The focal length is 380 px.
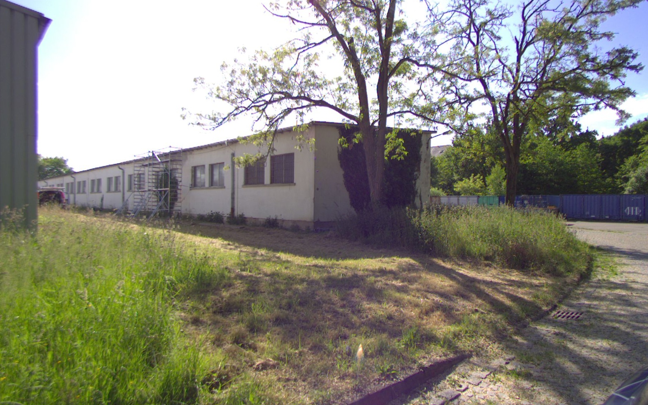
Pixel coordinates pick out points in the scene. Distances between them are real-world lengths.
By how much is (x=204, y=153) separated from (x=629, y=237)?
22.7 m

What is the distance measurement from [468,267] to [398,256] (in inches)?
70.2

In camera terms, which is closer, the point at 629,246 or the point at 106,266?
the point at 106,266

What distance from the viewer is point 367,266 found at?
25.4 feet

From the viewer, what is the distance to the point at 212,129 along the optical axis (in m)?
12.8

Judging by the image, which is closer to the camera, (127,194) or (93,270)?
(93,270)

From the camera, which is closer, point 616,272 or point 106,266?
point 106,266

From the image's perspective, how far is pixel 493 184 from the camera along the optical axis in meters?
50.2

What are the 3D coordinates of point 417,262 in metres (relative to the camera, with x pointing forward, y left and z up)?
(8.99, -2.23, -1.39)

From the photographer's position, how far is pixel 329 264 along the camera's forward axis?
7.93 meters

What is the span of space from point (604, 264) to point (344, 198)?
389 inches

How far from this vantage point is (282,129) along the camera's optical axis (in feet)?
55.5

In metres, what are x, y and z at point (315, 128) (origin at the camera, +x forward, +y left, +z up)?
(15.91, 0.37, 3.01)

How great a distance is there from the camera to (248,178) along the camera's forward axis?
769 inches

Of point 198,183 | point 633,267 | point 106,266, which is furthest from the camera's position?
point 198,183

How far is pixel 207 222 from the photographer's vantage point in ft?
68.7

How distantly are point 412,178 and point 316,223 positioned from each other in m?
7.61

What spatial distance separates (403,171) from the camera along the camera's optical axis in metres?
20.4

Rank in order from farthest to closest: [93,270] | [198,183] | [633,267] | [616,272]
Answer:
1. [198,183]
2. [633,267]
3. [616,272]
4. [93,270]

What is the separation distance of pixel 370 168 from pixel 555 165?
186ft

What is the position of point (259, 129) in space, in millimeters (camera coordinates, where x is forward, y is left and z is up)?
(15171, 2611, 2836)

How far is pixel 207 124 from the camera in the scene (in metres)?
12.9

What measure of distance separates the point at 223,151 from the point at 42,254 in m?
17.1
